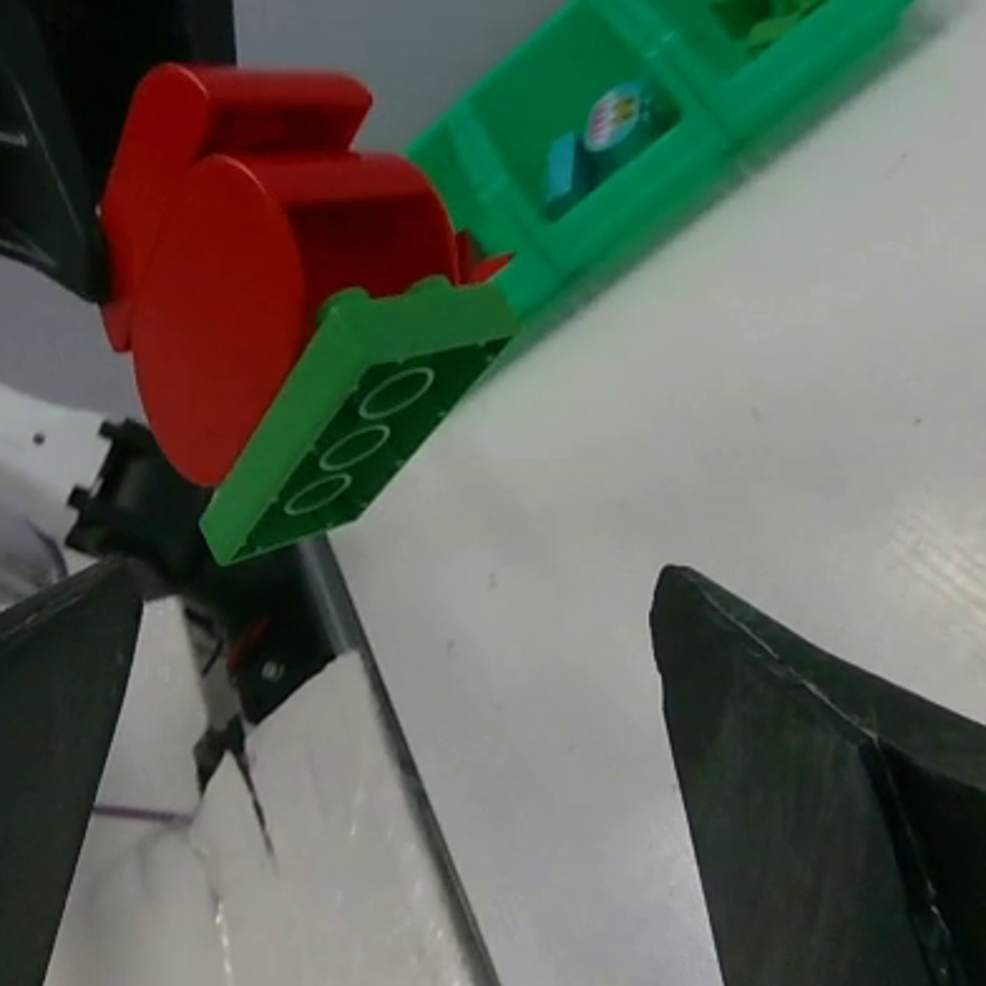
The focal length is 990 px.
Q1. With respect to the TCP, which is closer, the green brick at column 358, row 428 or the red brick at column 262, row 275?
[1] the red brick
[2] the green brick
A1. 2

